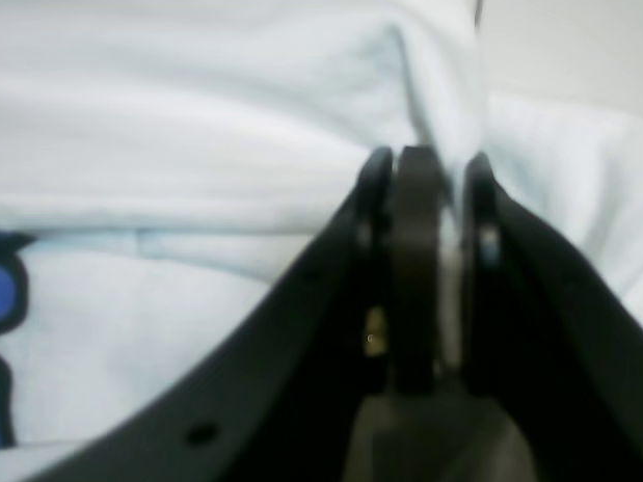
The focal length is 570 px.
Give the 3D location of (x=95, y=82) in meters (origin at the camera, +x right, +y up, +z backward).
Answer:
(-0.048, 0.035, -0.136)

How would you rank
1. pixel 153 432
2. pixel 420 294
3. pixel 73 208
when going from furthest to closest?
pixel 73 208
pixel 420 294
pixel 153 432

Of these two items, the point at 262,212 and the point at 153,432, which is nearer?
the point at 153,432

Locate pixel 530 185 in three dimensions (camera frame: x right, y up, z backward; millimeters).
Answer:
(43, 11, -110)

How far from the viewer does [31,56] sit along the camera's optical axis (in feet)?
0.458

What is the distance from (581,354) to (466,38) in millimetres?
80

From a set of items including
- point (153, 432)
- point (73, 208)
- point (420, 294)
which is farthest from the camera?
point (73, 208)

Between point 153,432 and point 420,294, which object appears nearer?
point 153,432

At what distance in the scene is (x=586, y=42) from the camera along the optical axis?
0.386 ft

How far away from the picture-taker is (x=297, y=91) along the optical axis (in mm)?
126

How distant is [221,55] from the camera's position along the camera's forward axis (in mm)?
129

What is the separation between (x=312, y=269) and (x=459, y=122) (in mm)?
48

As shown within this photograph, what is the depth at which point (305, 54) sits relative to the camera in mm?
124

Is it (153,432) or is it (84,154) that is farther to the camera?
(84,154)

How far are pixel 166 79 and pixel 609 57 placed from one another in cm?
9.8

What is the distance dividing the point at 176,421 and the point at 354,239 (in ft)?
0.134

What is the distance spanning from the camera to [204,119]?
13.2 cm

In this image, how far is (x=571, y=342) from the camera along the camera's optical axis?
0.217 ft

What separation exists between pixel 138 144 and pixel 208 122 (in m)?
0.016

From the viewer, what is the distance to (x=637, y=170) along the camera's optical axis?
104mm

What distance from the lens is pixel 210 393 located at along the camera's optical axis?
6.8 centimetres

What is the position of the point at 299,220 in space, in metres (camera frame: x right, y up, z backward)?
(-0.004, 0.004, -0.126)
